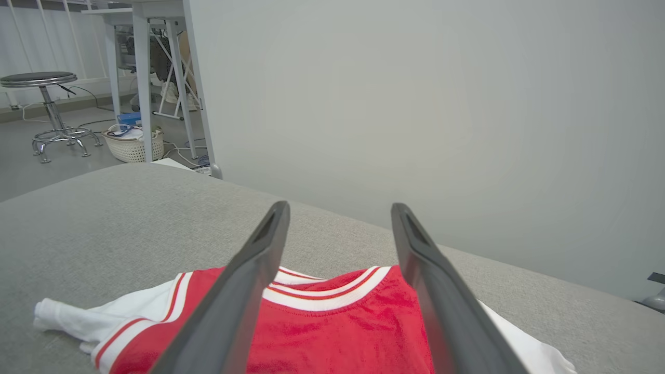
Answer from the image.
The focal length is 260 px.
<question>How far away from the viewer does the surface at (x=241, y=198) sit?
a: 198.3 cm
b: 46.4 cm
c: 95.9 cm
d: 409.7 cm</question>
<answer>b</answer>
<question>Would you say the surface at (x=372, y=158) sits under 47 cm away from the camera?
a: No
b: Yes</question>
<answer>a</answer>
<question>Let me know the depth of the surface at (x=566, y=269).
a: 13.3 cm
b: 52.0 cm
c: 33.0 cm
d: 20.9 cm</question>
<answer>b</answer>
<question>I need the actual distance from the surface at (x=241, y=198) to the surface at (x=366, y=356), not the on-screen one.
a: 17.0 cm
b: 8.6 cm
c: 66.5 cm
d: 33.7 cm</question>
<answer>d</answer>
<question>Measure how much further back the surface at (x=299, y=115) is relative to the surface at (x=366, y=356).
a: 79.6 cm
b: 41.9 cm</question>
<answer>b</answer>
